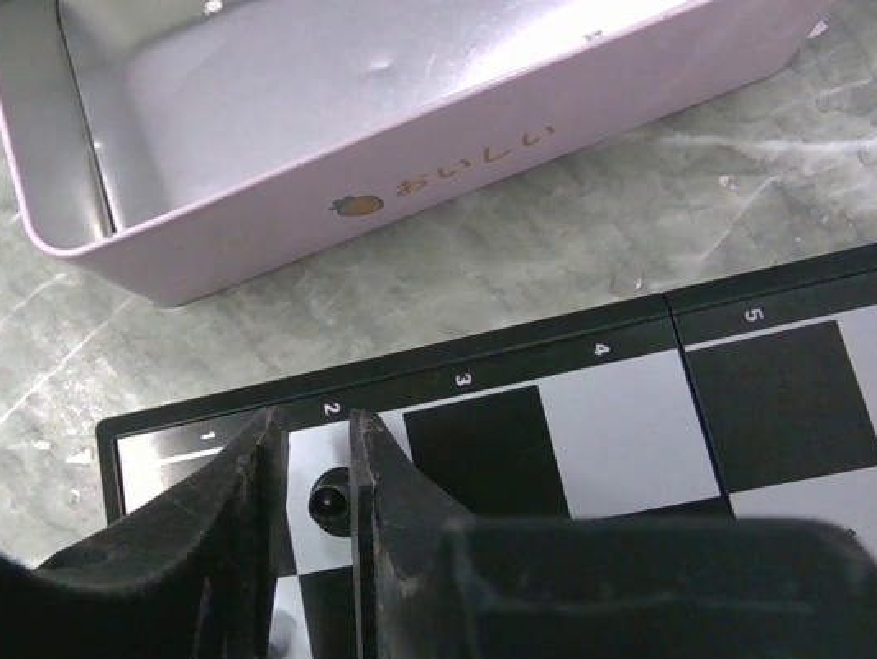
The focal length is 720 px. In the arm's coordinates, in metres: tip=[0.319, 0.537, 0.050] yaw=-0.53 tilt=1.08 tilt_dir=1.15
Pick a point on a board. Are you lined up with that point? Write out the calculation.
Board: at (803, 390)
Going straight down, the gripper lands at: (337, 434)
Offset right in the image ≈ 0.102 m
Offset up in the image ≈ 0.008 m
Image right, in the arm's axes = (cos(yaw), sin(yaw)) = (cos(-0.53), sin(-0.53)) = (0.863, -0.506)
Image up, in the arm's axes = (-sin(yaw), cos(yaw)) = (0.506, 0.863)
Move = offset right · image right + offset up · image up = 0.102 · (0.863, -0.506) + 0.008 · (0.506, 0.863) = (0.092, -0.045) m
New position = tip + move = (0.319, 0.537) + (0.092, -0.045) = (0.411, 0.492) m
Distance to move = √(0.092² + (-0.045)²) = 0.102 m
Lined up (within 0.02 m)? 0.102 ≥ 0.02, so no
